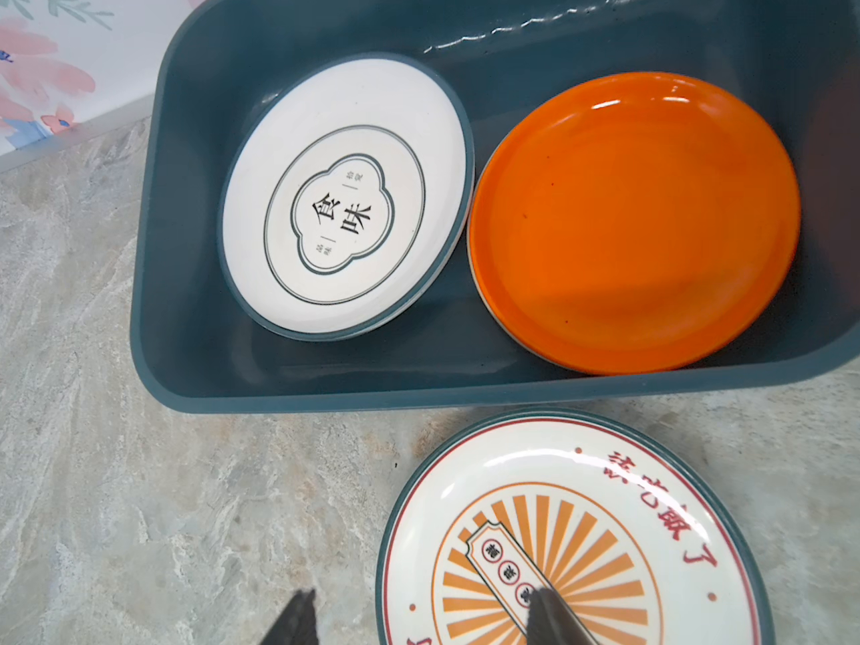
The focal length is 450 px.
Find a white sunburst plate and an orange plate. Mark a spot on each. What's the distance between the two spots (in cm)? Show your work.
White sunburst plate: pixel (553, 500), depth: about 23.6 cm
Orange plate: pixel (633, 236), depth: about 23.2 cm
Difference in the image plane: about 13.6 cm
Depth difference = 23.6 - 23.2 = 0.4 cm
Total distance = sqrt(difference in the image plane^2 + depth difference^2) = sqrt(13.6^2 + 0.4^2) = 13.6 cm
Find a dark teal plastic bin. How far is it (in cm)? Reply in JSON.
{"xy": [772, 30], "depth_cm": 21.9}
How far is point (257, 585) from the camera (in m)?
0.285
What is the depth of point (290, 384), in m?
0.288
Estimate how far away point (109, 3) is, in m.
0.345
